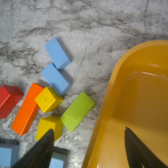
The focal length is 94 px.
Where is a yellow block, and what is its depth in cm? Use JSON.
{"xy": [49, 125], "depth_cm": 14.9}
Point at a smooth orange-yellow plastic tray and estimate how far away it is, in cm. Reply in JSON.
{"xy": [162, 43], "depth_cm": 9.9}
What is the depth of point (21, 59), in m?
0.224
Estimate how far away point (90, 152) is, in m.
0.096
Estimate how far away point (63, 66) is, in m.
0.190
